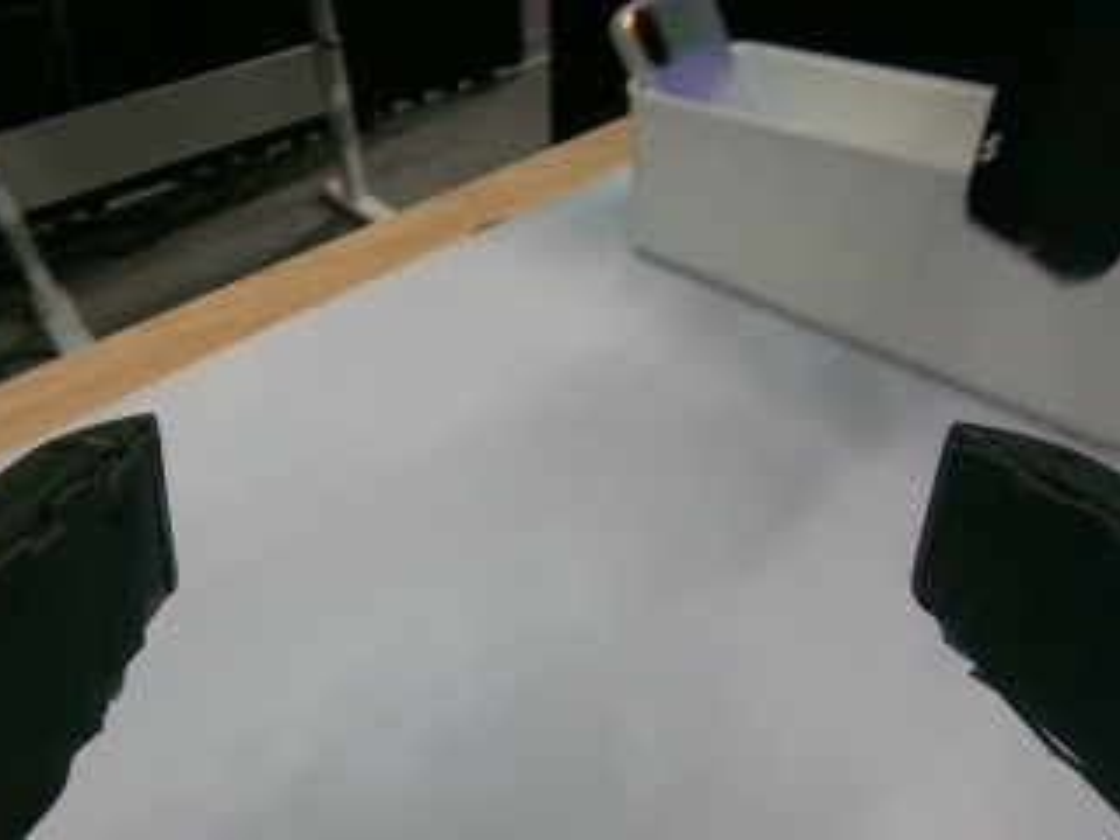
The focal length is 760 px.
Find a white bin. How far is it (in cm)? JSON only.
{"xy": [799, 180], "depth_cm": 34.1}
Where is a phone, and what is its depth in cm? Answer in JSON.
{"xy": [687, 64], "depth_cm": 40.3}
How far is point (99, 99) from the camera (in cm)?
168.2
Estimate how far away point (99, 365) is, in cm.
43.6
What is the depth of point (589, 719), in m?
0.24
